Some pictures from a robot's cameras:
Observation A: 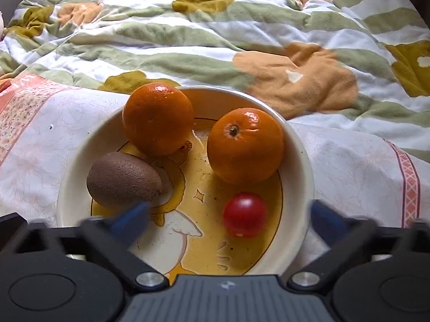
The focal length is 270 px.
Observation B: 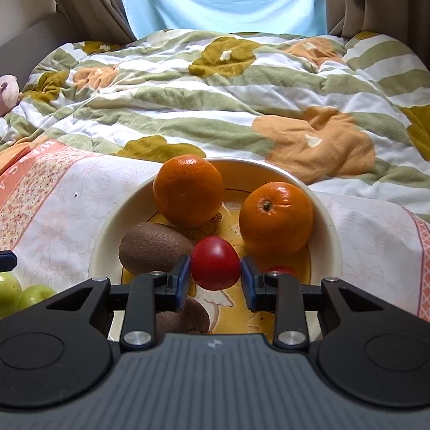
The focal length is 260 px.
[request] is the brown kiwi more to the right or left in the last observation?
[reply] Left.
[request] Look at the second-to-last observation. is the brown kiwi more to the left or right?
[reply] Left.
